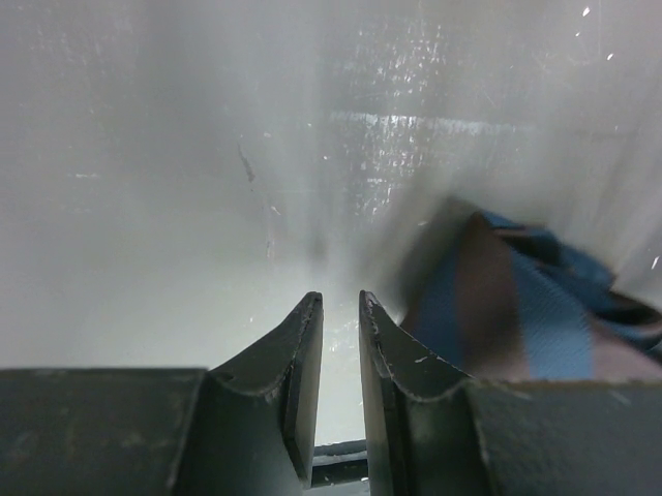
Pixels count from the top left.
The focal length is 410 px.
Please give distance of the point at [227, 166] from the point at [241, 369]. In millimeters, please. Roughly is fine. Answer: 83
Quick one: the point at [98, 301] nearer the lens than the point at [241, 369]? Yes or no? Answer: no
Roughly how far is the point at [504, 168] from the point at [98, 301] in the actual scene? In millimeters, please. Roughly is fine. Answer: 169
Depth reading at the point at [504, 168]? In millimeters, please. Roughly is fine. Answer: 164
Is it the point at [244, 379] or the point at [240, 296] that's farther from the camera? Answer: point at [240, 296]
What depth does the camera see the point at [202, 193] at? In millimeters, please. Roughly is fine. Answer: 143
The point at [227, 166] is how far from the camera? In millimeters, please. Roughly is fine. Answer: 140
